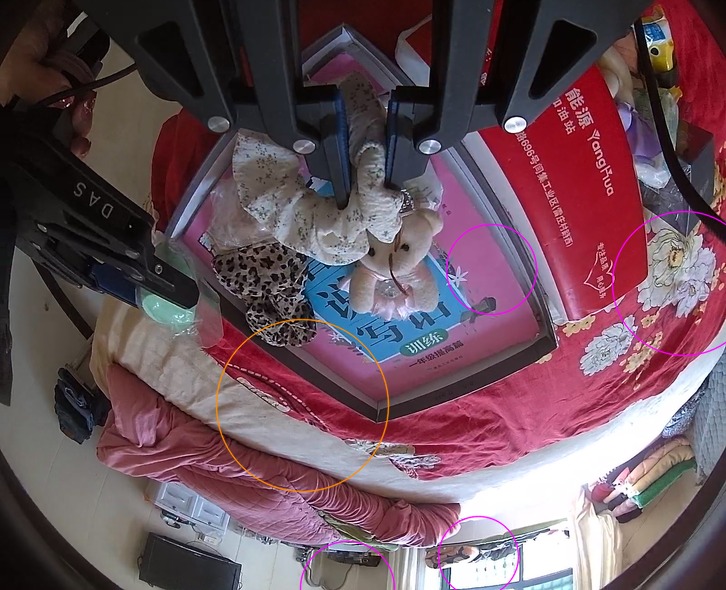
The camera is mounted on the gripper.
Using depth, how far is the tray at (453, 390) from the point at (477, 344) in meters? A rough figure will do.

around 0.06 m

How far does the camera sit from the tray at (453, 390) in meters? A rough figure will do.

around 0.27 m

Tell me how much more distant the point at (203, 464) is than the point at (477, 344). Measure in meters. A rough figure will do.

around 0.22 m

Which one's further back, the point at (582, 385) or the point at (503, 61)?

the point at (582, 385)

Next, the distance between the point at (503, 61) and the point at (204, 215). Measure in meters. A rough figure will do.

around 0.23 m

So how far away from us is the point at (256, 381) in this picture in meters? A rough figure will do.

around 0.31 m

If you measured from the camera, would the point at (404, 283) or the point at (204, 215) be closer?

the point at (404, 283)

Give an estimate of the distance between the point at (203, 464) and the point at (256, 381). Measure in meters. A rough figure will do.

around 0.45 m

